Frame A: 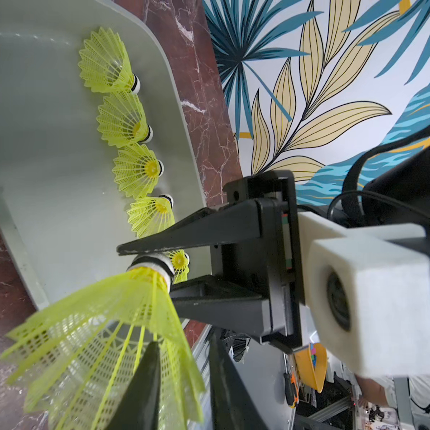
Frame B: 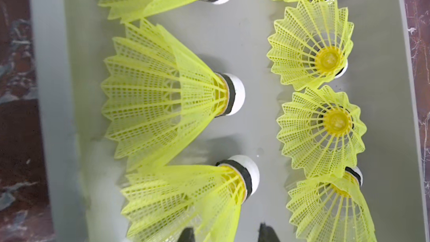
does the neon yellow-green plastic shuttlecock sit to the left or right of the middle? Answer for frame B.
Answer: right
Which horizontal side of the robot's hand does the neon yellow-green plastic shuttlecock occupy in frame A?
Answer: left
